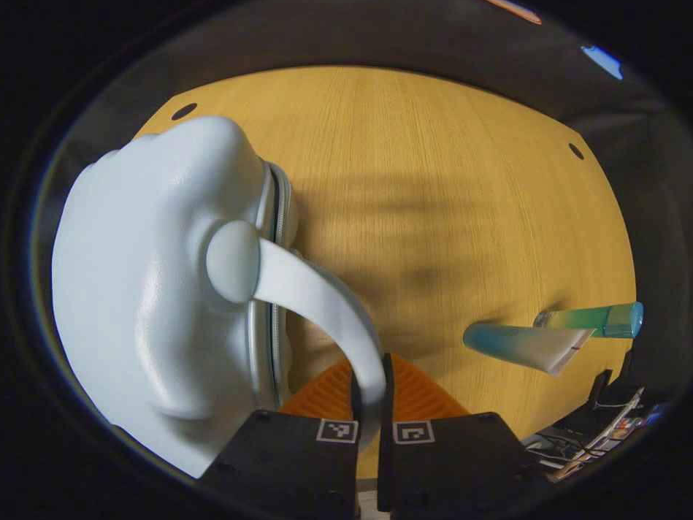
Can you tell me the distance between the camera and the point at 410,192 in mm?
213

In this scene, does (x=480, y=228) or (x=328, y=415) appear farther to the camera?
(x=480, y=228)

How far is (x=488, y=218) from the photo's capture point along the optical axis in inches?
8.21

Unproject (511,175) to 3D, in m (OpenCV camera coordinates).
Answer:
(0.203, -0.124, 0.222)

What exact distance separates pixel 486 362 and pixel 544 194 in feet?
0.85

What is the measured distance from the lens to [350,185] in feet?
0.70

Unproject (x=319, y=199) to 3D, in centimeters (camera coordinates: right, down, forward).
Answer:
(-2.6, -6.4, 21.1)

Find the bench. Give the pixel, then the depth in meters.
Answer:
[437, 217], 0.208 meters

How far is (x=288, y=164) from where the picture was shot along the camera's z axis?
21.9 centimetres

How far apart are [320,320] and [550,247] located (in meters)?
0.28

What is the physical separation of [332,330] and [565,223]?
1.112 ft

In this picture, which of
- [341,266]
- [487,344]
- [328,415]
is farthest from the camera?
[341,266]

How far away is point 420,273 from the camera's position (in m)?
0.20

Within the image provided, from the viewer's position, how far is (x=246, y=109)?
0.24 meters

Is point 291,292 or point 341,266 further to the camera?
point 341,266

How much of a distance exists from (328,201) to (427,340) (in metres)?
0.17

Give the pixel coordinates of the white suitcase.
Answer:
(152, 289)

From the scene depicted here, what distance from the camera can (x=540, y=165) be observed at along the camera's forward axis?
231 millimetres

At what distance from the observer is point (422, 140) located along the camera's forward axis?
0.23m
